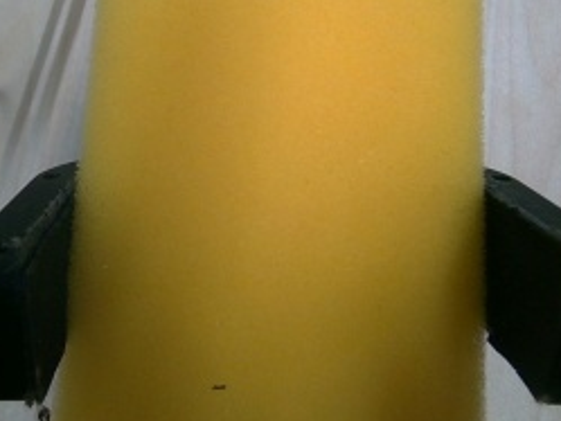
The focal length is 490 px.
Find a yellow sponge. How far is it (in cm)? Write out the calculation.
Position in the image: (278, 169)
Edge pixels: (82, 170), (481, 179)
Apparent size = sqrt((481 - 82)^2 + (179 - 170)^2) = 399 px
True size ≈ 6.8 cm
Depth = focal length * true size / apparent size = 490 * 6.8 / 399 = 8.4 cm
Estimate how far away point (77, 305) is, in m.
0.080
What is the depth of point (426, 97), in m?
0.083
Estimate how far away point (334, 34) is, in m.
0.082
